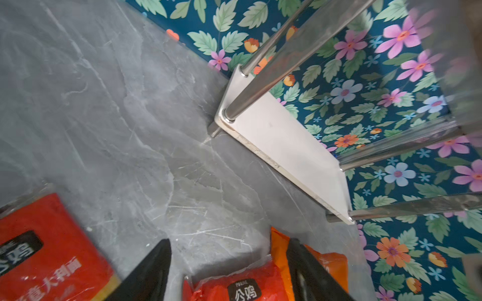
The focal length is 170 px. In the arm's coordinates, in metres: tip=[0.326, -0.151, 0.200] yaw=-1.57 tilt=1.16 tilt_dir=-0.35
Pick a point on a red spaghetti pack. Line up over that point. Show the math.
Red spaghetti pack: at (52, 264)
Where the gripper would land: (145, 257)
Error right in the picture: about -0.087 m
Error up in the picture: about -0.007 m
Picture right, in the arm's axes = (cos(yaw), sin(yaw)) = (cos(-1.57), sin(-1.57)) = (0.001, -1.000)
Picture up, in the arm's axes = (-sin(yaw), cos(yaw)) = (1.000, 0.001)
Move = error right * picture right + error up * picture up = -0.087 * (0.001, -1.000) + (-0.007) * (1.000, 0.001) = (-0.007, 0.087) m
Goal = tip + move = (0.326, -0.151) + (-0.007, 0.087) = (0.319, -0.064) m
Distance to move = sqrt((-0.007)^2 + 0.087^2) = 0.087 m
Lined up to begin with (within 0.02 m)? 0.087 >= 0.02, so no
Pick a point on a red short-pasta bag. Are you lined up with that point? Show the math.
Red short-pasta bag: at (253, 283)
Where the gripper would land: (145, 257)
Error right in the picture: about 0.145 m
Error up in the picture: about -0.030 m
Picture right, in the arm's axes = (cos(yaw), sin(yaw)) = (cos(-1.57), sin(-1.57)) = (0.001, -1.000)
Picture up, in the arm's axes = (-sin(yaw), cos(yaw)) = (1.000, 0.001)
Move = error right * picture right + error up * picture up = 0.145 * (0.001, -1.000) + (-0.030) * (1.000, 0.001) = (-0.030, -0.145) m
Goal = tip + move = (0.326, -0.151) + (-0.030, -0.145) = (0.296, -0.296) m
Distance to move = sqrt((-0.030)^2 + (-0.145)^2) = 0.148 m
Lined up (within 0.02 m)? 0.148 >= 0.02, so no
